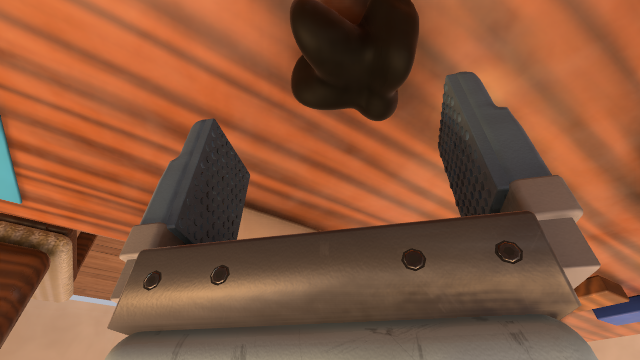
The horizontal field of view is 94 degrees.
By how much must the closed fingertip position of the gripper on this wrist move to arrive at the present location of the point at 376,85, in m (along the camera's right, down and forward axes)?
(0.028, -0.035, 0.046)

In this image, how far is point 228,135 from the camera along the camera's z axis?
0.897ft

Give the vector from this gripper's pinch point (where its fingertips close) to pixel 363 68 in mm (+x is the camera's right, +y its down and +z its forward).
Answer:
(20, -42, 38)

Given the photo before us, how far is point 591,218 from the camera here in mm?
376

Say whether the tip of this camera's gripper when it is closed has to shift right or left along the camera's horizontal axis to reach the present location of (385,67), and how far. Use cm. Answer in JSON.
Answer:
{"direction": "right", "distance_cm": 3.0}

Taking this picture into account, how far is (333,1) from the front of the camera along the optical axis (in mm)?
186

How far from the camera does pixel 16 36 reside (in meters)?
0.205

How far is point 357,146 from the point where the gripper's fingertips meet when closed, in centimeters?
15.6

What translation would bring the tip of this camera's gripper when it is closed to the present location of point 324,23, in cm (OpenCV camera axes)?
(-0.3, -5.6, 1.6)

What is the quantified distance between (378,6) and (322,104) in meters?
0.062

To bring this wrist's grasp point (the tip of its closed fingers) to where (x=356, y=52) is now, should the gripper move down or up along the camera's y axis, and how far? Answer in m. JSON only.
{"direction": "up", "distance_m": 0.047}

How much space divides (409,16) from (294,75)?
0.078m

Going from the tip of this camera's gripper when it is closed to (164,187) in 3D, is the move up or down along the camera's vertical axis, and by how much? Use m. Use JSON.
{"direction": "down", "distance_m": 0.023}

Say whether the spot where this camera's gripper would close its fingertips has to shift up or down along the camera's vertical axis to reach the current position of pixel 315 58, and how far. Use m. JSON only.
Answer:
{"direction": "up", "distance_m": 0.041}

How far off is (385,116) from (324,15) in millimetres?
77

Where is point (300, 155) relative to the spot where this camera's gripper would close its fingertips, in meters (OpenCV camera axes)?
(-0.024, -0.004, 0.163)

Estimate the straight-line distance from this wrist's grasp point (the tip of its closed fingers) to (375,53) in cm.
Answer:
6.1

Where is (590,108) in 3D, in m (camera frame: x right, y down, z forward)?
(0.223, -0.059, 0.246)

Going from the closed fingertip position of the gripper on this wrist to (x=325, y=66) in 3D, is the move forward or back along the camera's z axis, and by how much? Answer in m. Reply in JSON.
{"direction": "forward", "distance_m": 0.027}

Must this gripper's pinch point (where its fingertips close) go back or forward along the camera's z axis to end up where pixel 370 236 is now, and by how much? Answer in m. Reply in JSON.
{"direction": "back", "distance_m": 0.063}
